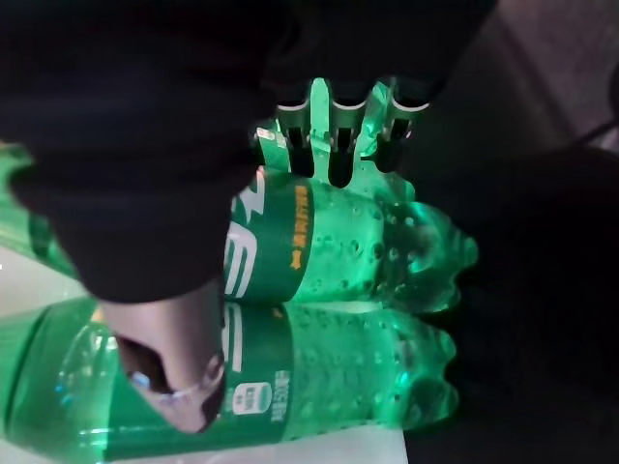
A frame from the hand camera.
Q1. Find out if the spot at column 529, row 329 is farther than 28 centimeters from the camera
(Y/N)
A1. N

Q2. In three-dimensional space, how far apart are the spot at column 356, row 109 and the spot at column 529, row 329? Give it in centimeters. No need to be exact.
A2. 15 centimeters

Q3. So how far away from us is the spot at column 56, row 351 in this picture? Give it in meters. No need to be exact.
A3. 0.09 meters

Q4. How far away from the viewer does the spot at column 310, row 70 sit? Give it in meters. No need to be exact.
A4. 0.07 meters

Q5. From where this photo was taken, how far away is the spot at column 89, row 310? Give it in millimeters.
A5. 101 millimeters

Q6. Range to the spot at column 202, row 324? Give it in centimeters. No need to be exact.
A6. 7 centimeters

